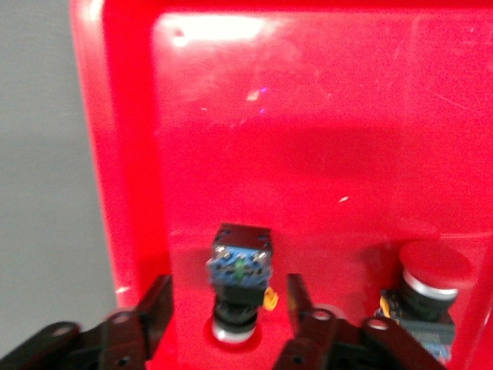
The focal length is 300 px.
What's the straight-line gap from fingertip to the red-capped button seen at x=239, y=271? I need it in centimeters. 1.7 centimetres
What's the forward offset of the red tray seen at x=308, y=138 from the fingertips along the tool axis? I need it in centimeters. 1.1 centimetres
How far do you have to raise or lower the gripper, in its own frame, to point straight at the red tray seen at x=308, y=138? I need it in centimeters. up by 9.0 centimetres
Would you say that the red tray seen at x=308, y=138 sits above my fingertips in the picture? yes
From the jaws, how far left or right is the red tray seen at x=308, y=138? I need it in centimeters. right by 4.4 centimetres
